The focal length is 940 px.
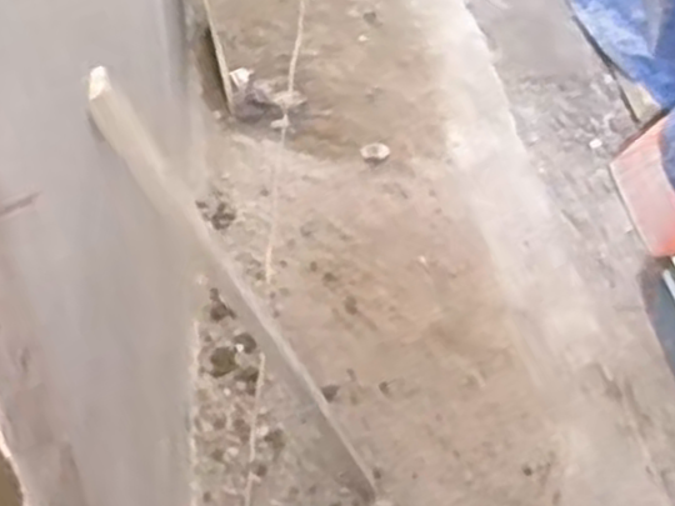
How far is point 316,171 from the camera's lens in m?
2.55

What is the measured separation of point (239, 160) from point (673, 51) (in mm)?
1291

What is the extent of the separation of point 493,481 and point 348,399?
346 millimetres

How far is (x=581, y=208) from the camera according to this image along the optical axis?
2.46 metres

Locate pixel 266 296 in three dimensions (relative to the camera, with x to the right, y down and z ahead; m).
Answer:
(-0.158, 0.101, 2.190)

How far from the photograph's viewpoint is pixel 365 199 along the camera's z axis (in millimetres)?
2500

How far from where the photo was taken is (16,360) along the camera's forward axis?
1.985 ft

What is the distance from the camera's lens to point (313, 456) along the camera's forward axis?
6.081ft

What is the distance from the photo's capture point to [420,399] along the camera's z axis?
6.561 ft

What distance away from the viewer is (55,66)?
0.84 metres

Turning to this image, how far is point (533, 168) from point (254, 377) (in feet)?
3.39

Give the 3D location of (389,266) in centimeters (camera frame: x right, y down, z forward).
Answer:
(13.4, 3.5, 235.9)

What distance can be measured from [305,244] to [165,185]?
4.147ft

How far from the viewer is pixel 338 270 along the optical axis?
7.609 ft

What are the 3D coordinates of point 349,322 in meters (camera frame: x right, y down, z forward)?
(0.031, 0.160, 2.155)

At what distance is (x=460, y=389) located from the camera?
79.80 inches

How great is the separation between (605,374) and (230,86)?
4.570 feet
